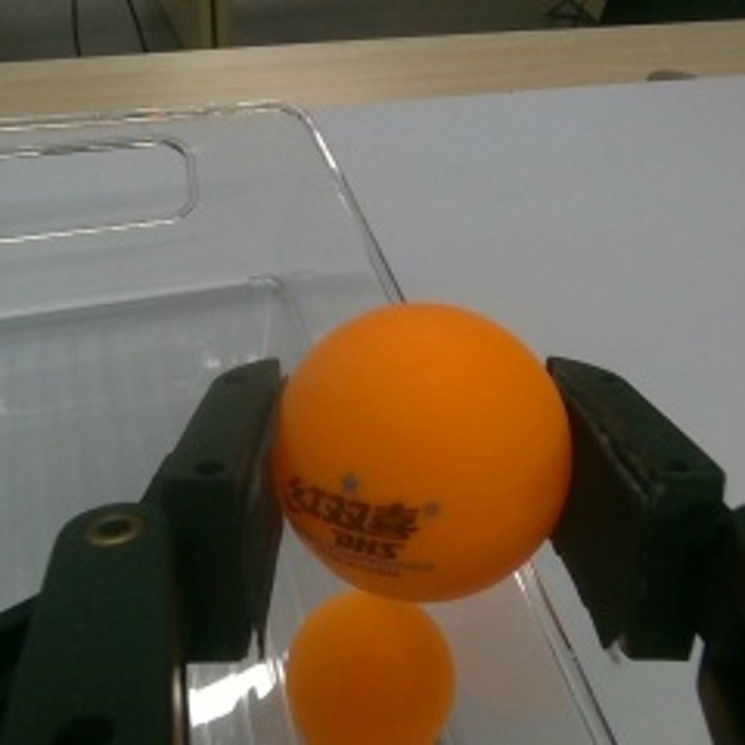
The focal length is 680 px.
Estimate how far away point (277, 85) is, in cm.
39.3
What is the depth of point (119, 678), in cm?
5.3
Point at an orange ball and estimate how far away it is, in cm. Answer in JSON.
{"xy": [367, 653], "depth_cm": 15.0}
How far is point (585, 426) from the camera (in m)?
0.073
